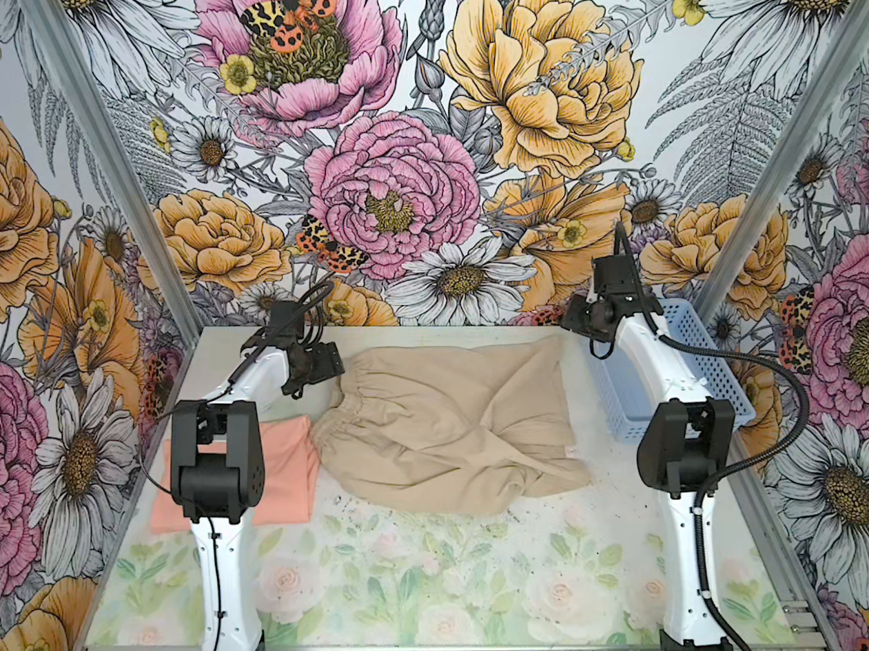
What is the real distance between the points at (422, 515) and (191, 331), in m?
0.719
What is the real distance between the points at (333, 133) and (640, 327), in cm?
61.7
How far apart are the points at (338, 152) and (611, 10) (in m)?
0.490
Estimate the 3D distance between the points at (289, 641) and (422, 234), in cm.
78.2
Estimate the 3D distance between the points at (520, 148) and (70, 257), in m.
0.785
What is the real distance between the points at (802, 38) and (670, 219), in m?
0.334
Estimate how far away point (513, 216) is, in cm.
105.1
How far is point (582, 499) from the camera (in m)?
0.980
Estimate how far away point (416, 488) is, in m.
0.956
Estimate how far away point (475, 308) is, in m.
1.233
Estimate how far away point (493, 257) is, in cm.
112.8
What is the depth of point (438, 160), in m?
0.965
